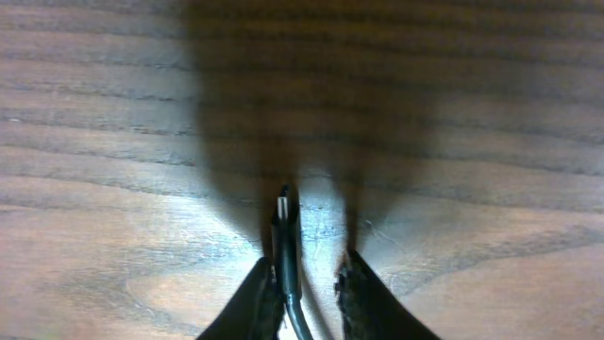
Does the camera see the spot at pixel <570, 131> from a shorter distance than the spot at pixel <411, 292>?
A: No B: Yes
B: Yes
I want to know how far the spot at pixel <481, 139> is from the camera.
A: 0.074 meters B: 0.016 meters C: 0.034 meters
A: 0.074 meters
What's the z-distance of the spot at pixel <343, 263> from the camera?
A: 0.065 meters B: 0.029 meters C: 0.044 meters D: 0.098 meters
D: 0.098 meters
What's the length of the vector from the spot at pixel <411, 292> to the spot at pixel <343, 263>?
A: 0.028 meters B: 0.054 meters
A: 0.028 meters
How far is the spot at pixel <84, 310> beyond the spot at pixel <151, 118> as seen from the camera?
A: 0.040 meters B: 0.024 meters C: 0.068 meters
A: 0.040 meters
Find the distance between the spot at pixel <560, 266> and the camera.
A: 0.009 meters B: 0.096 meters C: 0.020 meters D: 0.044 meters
B: 0.096 meters
